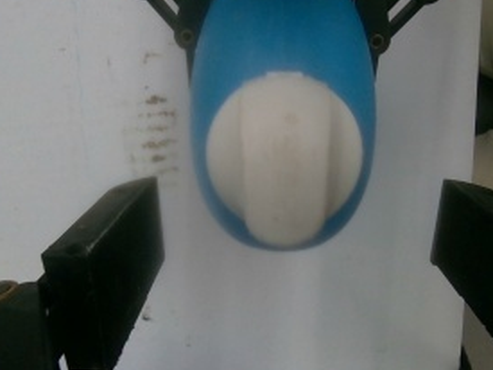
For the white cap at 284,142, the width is 3.3 cm.
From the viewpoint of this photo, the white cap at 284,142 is 7.8 cm away.
